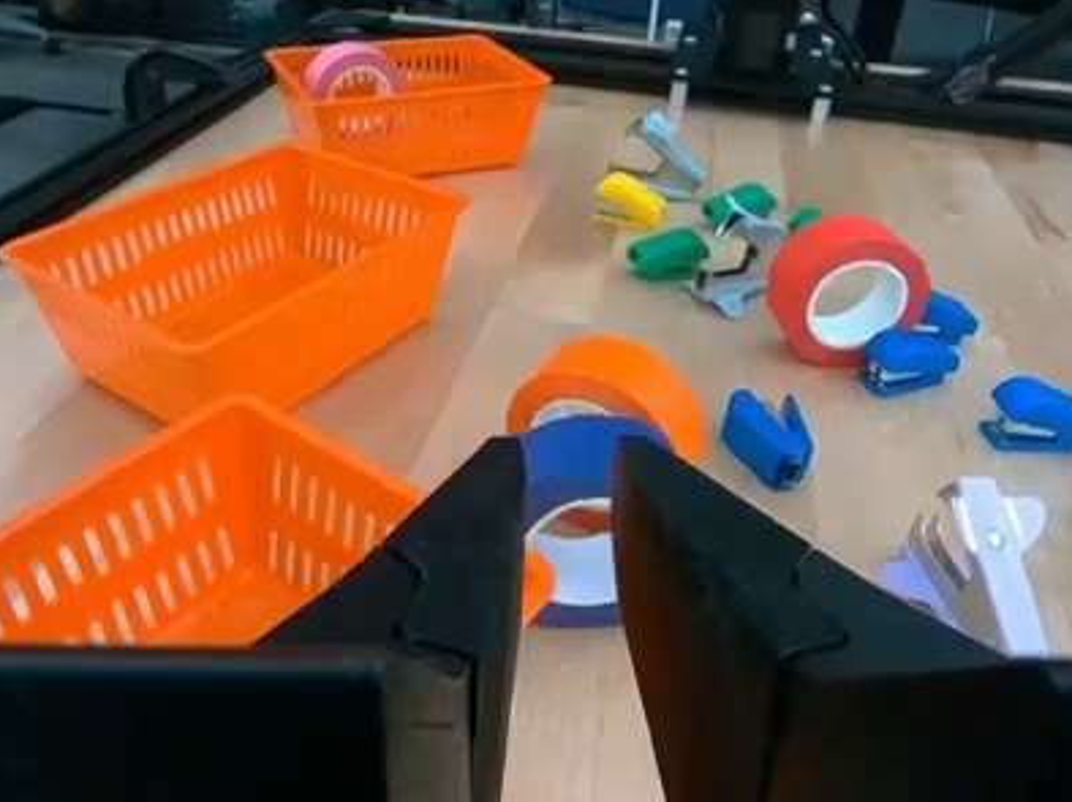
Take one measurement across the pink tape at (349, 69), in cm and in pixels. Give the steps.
Actual size ~ 5.7 cm
Edge pixels: (305, 73), (394, 65)
Apparent size = sqrt((394 - 305)**2 + (73 - 65)**2) = 89 px
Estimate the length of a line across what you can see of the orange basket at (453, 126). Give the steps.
Actual size ~ 15.3 cm
Edge pixels: (288, 116), (543, 97)
Apparent size = sqrt((543 - 288)**2 + (116 - 97)**2) = 256 px
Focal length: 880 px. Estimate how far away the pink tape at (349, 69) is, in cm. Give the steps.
Depth = focal length * actual size / apparent size = 880 * 5.7 / 89 = 56.4 cm
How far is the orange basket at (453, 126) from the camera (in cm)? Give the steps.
Depth = focal length * actual size / apparent size = 880 * 15.3 / 256 = 52.6 cm
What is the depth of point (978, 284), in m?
0.453
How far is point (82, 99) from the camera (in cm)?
314.1
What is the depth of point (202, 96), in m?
0.605
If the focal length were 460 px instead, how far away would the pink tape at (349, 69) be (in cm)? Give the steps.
Depth = focal length * actual size / apparent size = 460 * 5.7 / 89 = 29.5 cm
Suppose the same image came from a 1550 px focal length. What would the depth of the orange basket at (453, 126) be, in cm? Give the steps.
Depth = focal length * actual size / apparent size = 1550 * 15.3 / 256 = 92.6 cm
